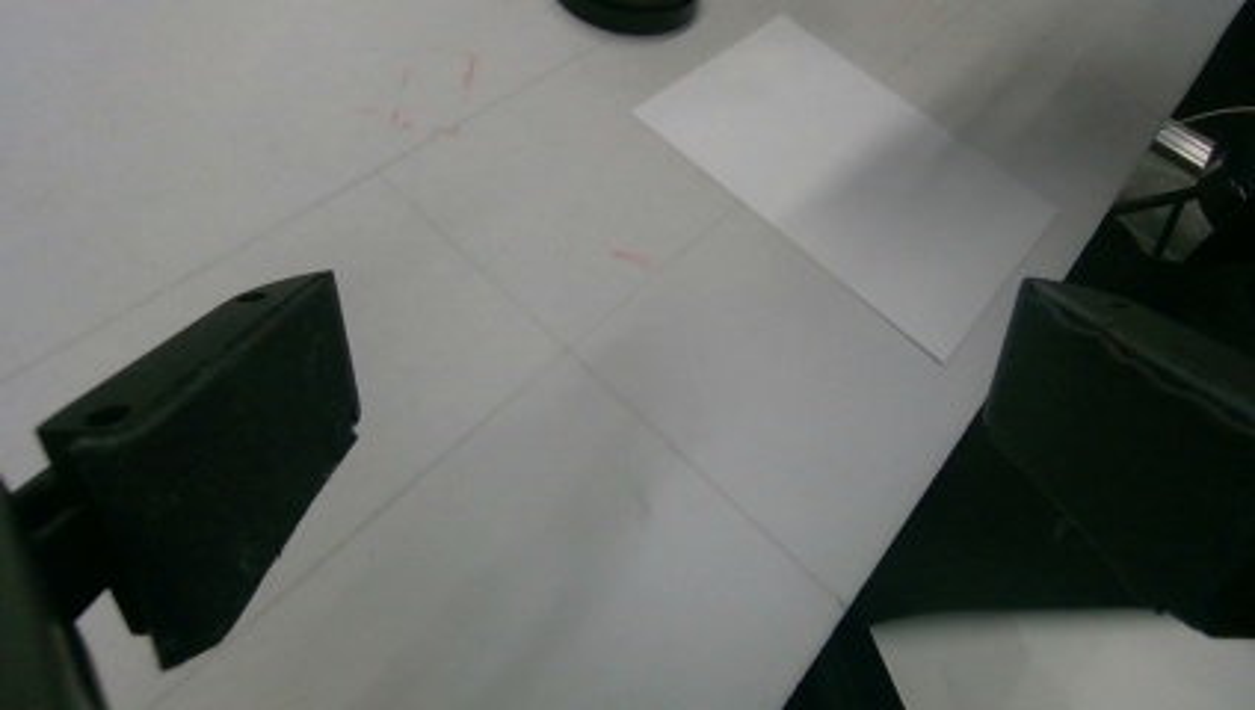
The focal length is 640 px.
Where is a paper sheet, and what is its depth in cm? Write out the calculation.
Pixel: (853, 178)
Edge pixels: (704, 62), (999, 286)
Size in pixels = sqrt((999 - 704)**2 + (286 - 62)**2) = 370 px
Real size ~ 14.8 cm
Depth = focal length * real size / size in pixels = 640 * 14.8 / 370 = 25.6 cm
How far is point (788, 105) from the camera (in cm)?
26.7
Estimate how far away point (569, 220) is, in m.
0.22
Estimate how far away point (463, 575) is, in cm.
16.3
